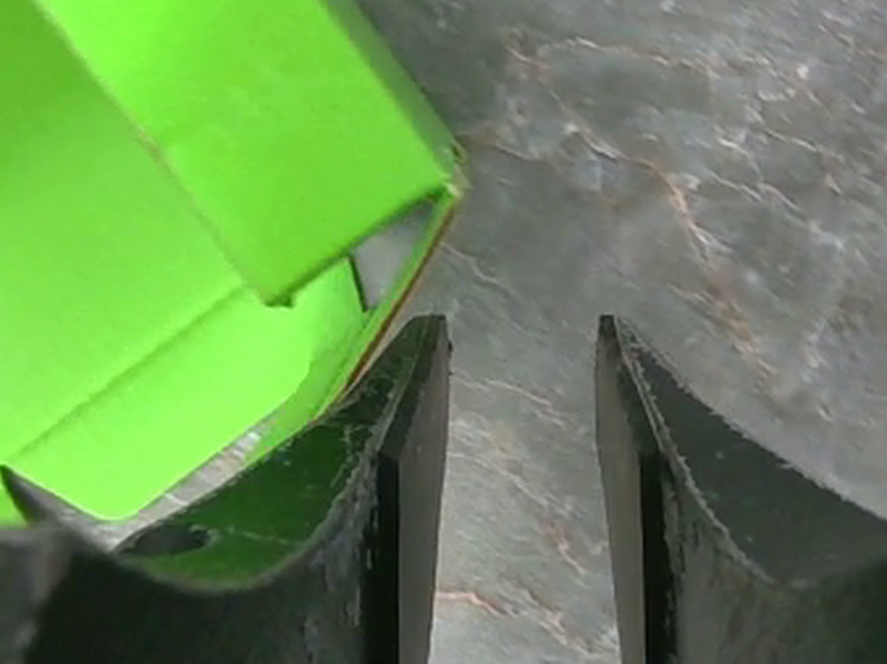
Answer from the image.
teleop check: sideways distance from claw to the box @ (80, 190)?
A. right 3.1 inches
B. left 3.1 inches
B.
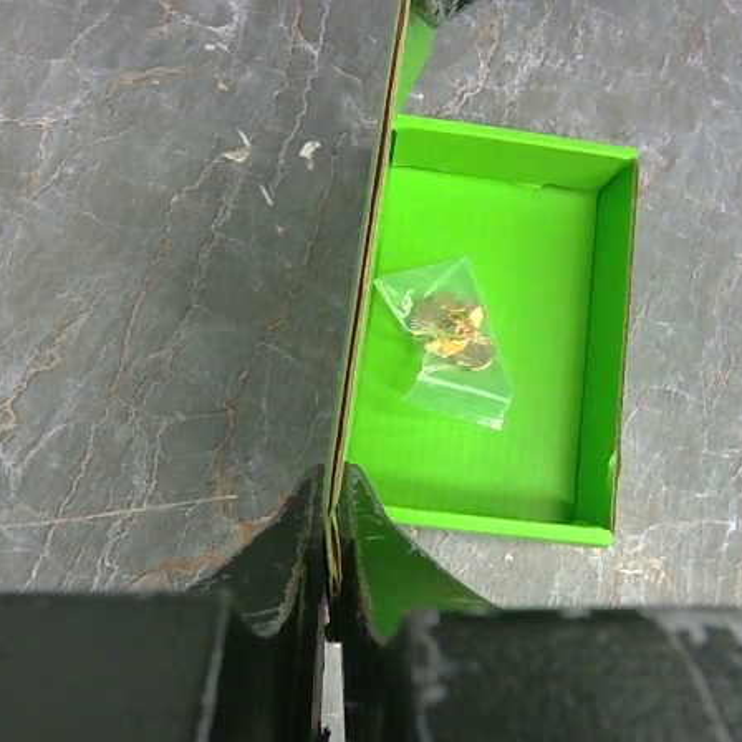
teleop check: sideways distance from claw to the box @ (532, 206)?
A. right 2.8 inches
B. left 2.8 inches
A.
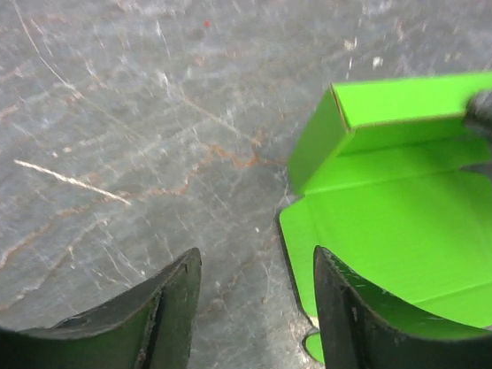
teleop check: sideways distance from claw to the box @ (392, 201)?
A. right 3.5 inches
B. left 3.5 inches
A.
